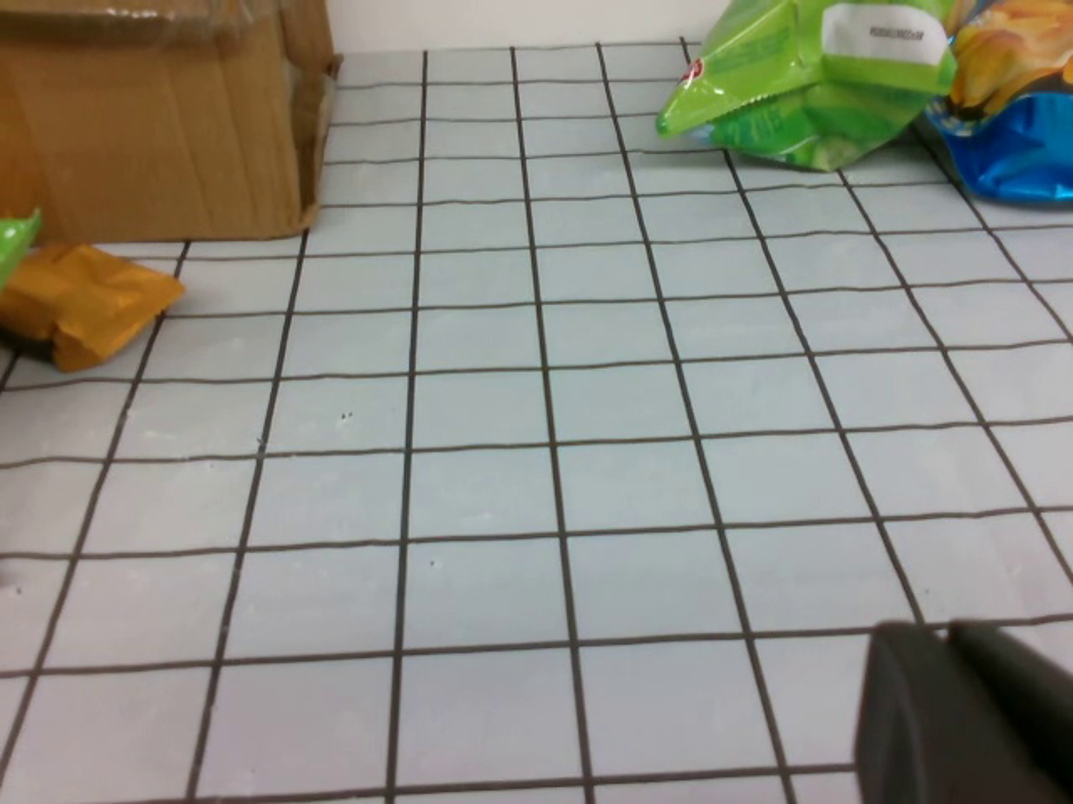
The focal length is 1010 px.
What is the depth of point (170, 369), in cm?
37.5
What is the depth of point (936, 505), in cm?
33.7
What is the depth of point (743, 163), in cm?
48.9
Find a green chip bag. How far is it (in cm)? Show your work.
Location: (798, 82)
Endpoints: (679, 85), (949, 85)
Size in pixels = 949 - 679 = 270 px
Physical size ~ 11.1 cm
Distance = focal length * physical size / size in pixels = 1010 * 11.1 / 270 = 41.5 cm
